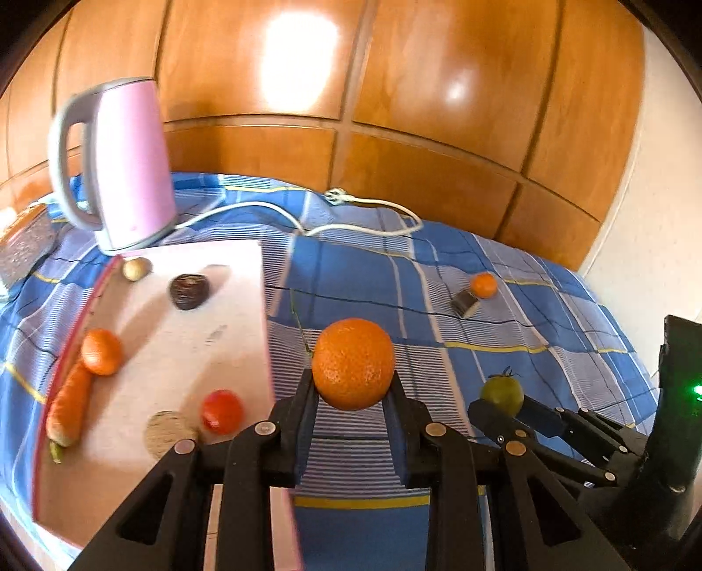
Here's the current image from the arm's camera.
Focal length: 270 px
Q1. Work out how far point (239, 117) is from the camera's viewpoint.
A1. About 0.365 metres.

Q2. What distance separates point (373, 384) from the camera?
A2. About 0.100 metres.

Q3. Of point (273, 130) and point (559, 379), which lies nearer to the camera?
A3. Point (559, 379).

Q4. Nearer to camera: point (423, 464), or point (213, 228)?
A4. Point (423, 464).

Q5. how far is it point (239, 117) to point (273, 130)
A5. About 0.072 metres.

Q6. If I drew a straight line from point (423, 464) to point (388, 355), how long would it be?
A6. About 0.048 metres.

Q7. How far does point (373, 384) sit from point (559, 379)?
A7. About 0.293 metres.

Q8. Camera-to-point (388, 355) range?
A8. About 0.106 metres.

